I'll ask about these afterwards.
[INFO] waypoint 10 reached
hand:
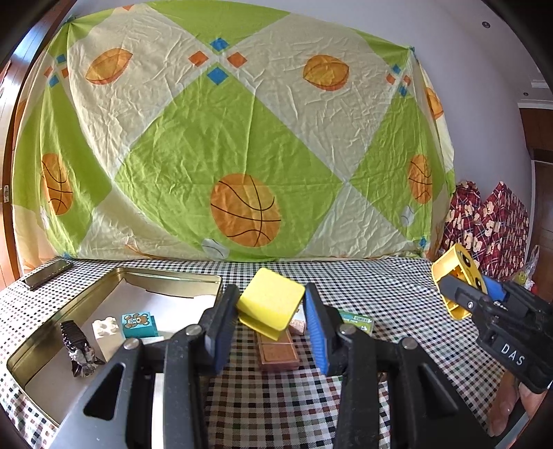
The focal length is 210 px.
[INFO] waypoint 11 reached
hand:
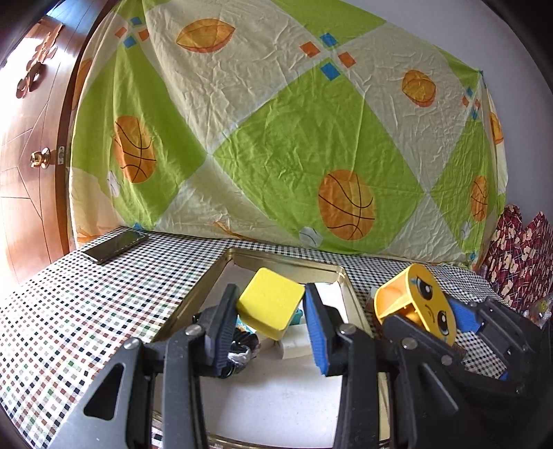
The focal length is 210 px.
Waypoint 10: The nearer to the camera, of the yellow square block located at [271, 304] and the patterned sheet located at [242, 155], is the yellow square block.
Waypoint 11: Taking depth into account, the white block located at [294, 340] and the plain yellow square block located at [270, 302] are 12.0 centimeters apart.
